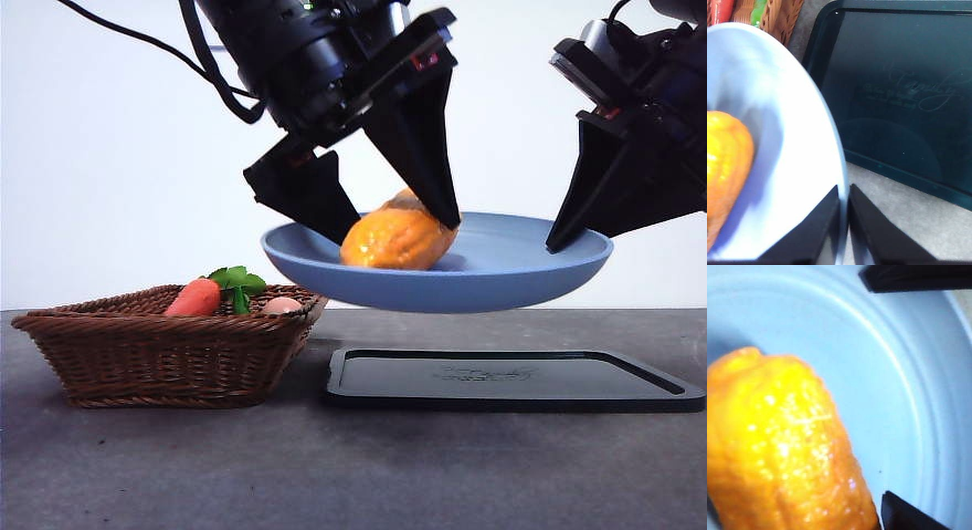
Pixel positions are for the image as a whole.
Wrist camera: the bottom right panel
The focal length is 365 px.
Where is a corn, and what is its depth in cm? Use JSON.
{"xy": [784, 486], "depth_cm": 9.7}
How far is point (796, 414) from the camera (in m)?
0.099
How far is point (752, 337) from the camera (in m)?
0.146
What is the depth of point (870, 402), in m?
0.175
